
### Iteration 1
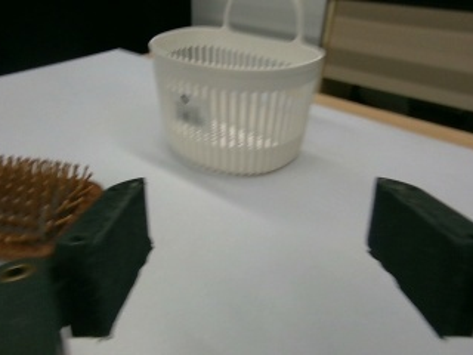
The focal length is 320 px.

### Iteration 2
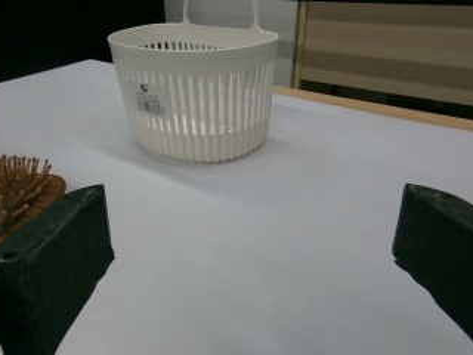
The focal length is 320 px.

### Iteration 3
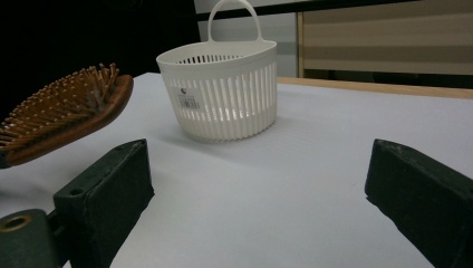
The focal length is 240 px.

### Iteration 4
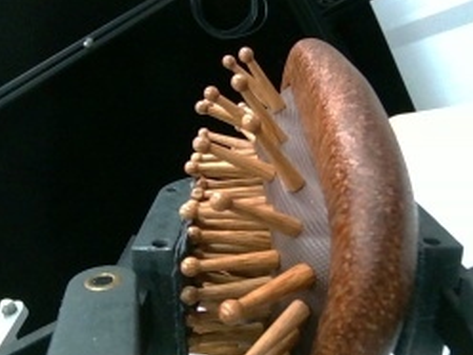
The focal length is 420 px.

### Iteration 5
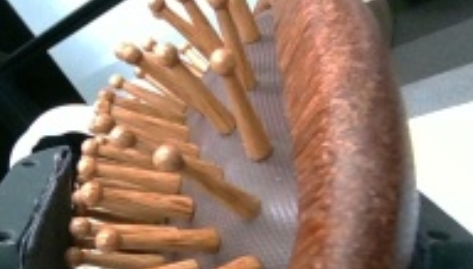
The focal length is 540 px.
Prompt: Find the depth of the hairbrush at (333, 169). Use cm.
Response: Relative to the camera, the hairbrush at (333, 169) sits at a depth of 6.5 centimetres.

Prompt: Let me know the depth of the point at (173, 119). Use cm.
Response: The camera sees the point at (173, 119) at a depth of 12.2 centimetres.

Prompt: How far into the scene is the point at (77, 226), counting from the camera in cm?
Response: The range from the camera to the point at (77, 226) is 9.0 centimetres.

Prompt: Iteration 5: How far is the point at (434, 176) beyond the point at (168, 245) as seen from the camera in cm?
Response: Behind the point at (168, 245), at a greater camera distance, sits the point at (434, 176), by 20.8 centimetres.

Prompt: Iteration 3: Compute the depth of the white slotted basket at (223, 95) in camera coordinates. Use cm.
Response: From where the picture was taken, the white slotted basket at (223, 95) is about 27.1 centimetres away.

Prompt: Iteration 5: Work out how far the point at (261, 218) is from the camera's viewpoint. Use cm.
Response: As far as I can tell, the point at (261, 218) is 8.8 centimetres from the camera.

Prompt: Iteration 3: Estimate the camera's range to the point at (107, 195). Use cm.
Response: The point at (107, 195) lies at roughly 6.6 centimetres from the camera.

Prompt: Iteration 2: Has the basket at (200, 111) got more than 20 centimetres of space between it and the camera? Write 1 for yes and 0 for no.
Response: 1

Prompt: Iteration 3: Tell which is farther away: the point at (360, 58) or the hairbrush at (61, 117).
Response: Given the point at (360, 58) and the hairbrush at (61, 117), the farther one from the lens is the point at (360, 58).

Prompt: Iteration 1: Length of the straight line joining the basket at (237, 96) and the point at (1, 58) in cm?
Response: The Euclidean distance from the basket at (237, 96) to the point at (1, 58) measures 132.3 centimetres.

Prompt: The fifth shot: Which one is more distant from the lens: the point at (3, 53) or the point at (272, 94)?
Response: Looking at the point at (3, 53) and the point at (272, 94), the one further back is the point at (3, 53).

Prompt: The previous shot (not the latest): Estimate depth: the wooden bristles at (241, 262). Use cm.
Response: The z-distance from the camera to the wooden bristles at (241, 262) is 8.7 centimetres.

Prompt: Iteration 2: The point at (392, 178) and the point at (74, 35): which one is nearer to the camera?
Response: Weighing the point at (392, 178) against the point at (74, 35) for camera distance, the nearer is the point at (392, 178).

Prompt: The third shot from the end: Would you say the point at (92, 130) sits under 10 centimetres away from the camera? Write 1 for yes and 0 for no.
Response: 0

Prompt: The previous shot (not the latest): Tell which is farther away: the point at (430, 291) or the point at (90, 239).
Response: Looking at the point at (430, 291) and the point at (90, 239), the one further back is the point at (90, 239).

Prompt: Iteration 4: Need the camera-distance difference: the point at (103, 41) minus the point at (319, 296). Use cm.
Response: The point at (103, 41) sits deeper in the scene than the point at (319, 296), by 109.3 centimetres.

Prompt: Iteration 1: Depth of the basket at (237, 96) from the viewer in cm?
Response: The distance between the lens and the basket at (237, 96) is 24.7 centimetres.

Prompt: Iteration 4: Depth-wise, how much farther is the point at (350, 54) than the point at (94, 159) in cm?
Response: Relative to the camera, the point at (350, 54) is deeper than the point at (94, 159) by 24.5 centimetres.

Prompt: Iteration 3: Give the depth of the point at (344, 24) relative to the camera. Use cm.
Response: As far as I can tell, the point at (344, 24) is 124.8 centimetres from the camera.

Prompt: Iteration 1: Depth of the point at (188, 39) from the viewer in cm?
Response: In camera coordinates, the point at (188, 39) has a depth of 34.3 centimetres.

